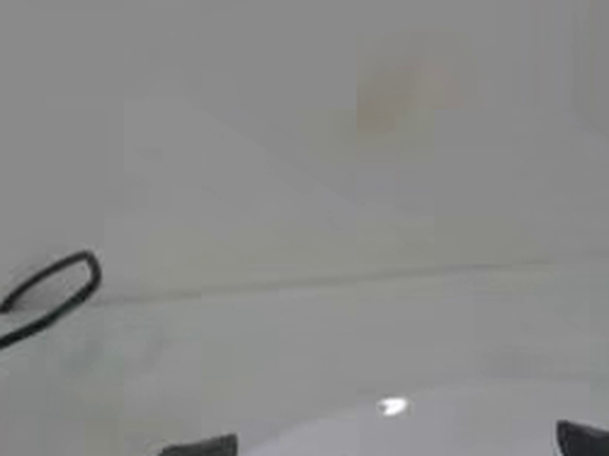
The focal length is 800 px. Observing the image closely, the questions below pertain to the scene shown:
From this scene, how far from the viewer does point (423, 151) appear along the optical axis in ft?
1.949

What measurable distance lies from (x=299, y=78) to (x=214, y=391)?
0.231 m

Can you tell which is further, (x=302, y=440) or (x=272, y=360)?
(x=272, y=360)

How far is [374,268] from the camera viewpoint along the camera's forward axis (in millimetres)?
625

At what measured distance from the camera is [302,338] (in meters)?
0.544

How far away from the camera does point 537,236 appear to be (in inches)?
24.09

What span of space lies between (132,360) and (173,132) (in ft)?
0.553

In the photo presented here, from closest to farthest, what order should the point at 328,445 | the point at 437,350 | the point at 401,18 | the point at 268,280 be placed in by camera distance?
the point at 328,445 → the point at 437,350 → the point at 401,18 → the point at 268,280

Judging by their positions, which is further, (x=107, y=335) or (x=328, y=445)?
(x=107, y=335)

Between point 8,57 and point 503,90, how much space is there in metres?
0.357

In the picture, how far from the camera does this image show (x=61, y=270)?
63.5cm

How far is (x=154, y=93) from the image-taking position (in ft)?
1.933

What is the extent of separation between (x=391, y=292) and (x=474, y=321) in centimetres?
8.0

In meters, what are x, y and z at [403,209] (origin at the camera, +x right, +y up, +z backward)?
(0.077, 0.014, -0.609)

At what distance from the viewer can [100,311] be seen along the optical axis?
631 mm

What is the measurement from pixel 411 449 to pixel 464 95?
0.971 ft

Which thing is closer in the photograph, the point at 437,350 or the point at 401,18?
the point at 437,350

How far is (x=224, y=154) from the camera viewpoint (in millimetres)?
601

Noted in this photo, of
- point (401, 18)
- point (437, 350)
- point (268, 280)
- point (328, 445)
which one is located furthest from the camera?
point (268, 280)

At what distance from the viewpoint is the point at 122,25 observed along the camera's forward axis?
0.576 meters

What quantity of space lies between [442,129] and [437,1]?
0.091 m

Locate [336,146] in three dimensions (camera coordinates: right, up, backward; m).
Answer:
(0.024, 0.060, -0.596)

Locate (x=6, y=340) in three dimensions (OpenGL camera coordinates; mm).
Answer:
(-181, -69, -499)
